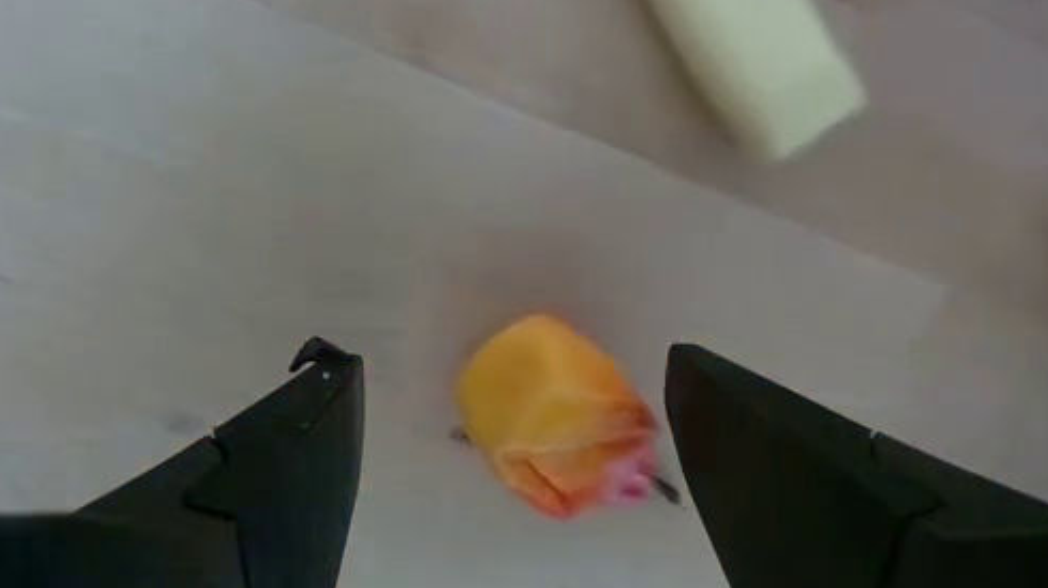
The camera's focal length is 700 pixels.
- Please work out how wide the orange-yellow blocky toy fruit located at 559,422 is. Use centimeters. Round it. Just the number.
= 3
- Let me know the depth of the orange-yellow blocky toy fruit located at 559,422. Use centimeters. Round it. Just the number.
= 10
